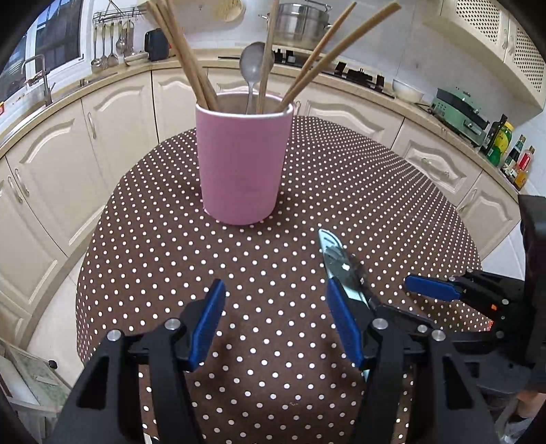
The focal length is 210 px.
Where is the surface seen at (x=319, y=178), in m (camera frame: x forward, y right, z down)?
(0.279, 0.063, -0.059)

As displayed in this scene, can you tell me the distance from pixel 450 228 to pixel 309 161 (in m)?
0.266

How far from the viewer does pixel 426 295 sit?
149 mm

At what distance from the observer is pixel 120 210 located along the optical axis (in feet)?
0.638

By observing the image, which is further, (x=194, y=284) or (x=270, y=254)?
(x=270, y=254)

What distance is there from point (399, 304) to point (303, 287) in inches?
3.90

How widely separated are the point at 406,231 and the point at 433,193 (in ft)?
0.579

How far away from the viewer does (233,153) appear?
0.486 feet

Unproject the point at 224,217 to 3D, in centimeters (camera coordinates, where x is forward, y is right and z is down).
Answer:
(20.0, -4.7, -0.5)

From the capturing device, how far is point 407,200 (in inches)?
11.19

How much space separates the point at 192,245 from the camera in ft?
0.596

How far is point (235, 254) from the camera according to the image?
0.597 feet

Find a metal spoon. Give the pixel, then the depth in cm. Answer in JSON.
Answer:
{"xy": [252, 65], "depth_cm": 15.7}

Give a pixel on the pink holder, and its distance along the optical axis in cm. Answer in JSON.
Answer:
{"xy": [244, 161], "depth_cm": 15.4}

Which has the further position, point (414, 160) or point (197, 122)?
point (414, 160)

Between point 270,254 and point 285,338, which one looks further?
point 270,254

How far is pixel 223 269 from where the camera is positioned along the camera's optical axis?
17.0 centimetres

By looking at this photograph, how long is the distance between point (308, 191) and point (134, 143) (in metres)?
1.137

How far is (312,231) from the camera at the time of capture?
21.2cm
